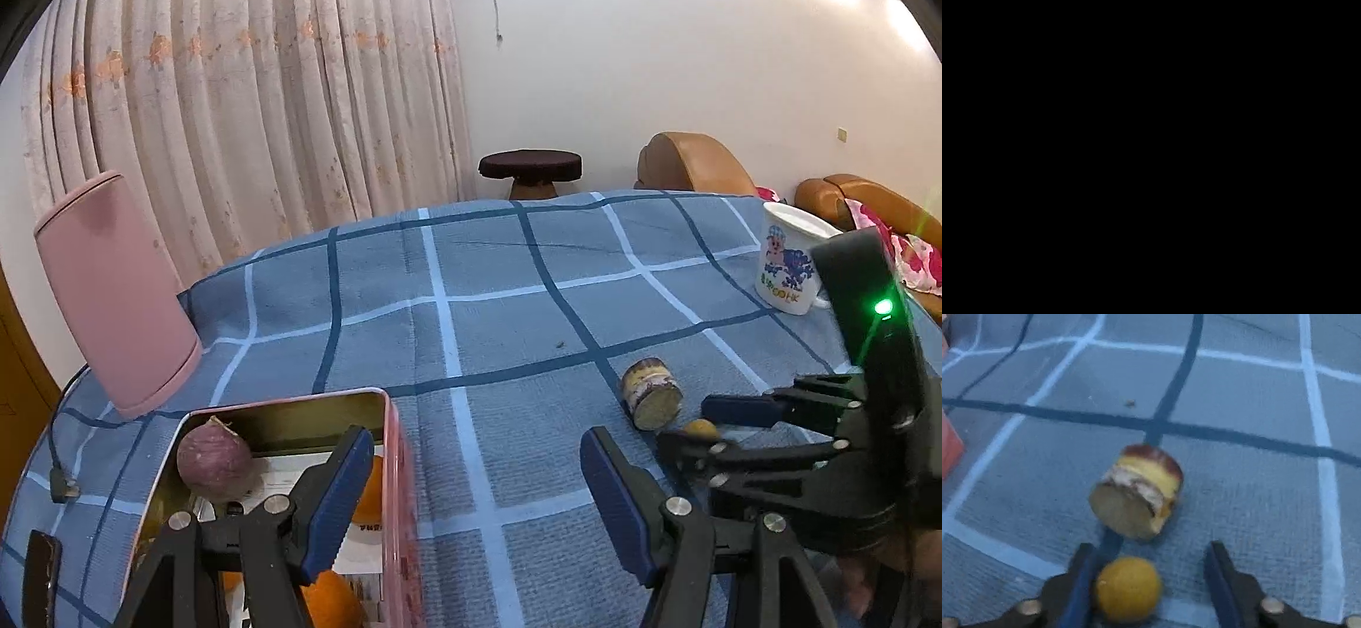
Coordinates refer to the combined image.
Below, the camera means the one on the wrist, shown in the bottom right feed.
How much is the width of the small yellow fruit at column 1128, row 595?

The real-world width of the small yellow fruit at column 1128, row 595 is close to 1 in.

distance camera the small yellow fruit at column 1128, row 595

From the lens, the small yellow fruit at column 1128, row 595 is about 4 in away.

